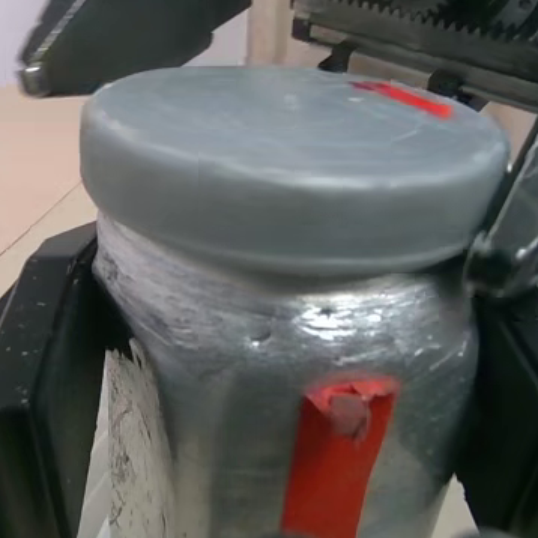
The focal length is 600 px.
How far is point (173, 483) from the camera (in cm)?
7.6
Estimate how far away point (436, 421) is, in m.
0.07
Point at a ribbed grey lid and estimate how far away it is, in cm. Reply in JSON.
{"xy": [277, 170], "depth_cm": 5.6}
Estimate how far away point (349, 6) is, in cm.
13.1
